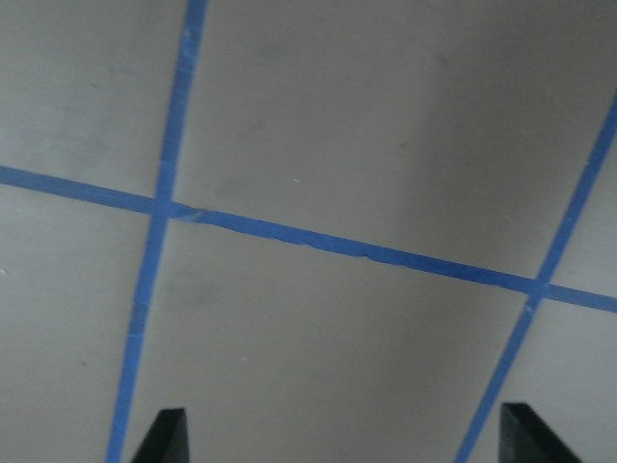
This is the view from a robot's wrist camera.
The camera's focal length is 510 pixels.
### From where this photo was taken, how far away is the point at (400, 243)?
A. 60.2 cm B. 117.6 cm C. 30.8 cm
C

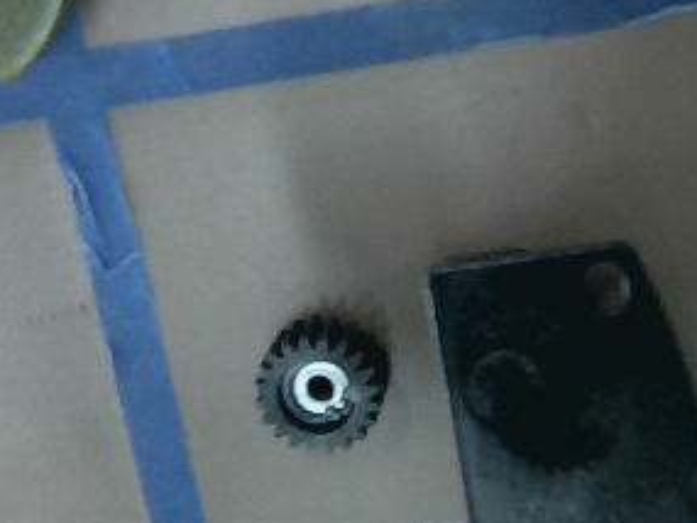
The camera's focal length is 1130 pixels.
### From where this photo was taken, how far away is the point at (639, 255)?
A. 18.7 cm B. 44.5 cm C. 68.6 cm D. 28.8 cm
A

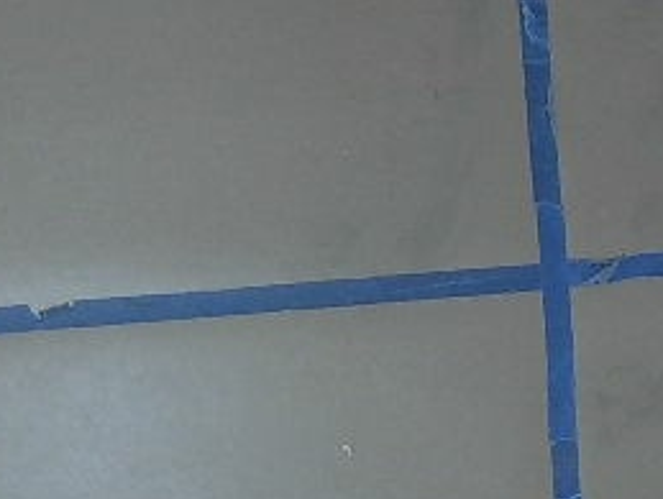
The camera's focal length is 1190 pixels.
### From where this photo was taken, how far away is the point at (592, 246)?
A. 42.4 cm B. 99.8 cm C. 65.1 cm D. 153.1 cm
A

